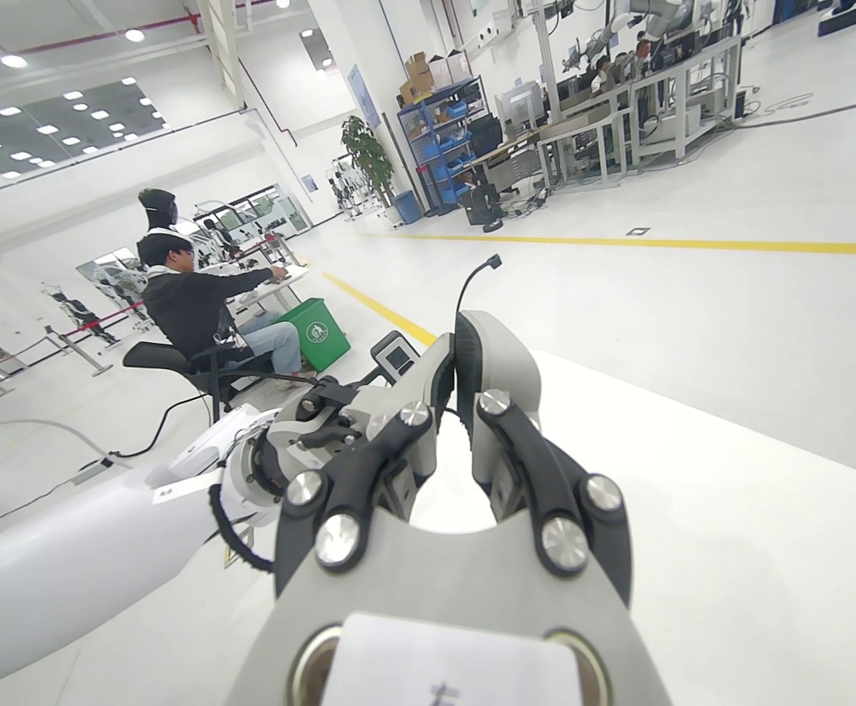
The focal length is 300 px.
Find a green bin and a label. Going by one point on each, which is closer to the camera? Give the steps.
Green bin: at (325, 344), depth ≈ 226.3 cm
Label: at (388, 660), depth ≈ 4.3 cm
Compare the depths: 4.3 < 226.3
Closer to the camera: label
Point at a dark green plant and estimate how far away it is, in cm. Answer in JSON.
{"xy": [361, 143], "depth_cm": 488.4}
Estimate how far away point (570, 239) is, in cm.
252.5
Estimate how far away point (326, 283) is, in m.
4.20
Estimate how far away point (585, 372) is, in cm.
49.1
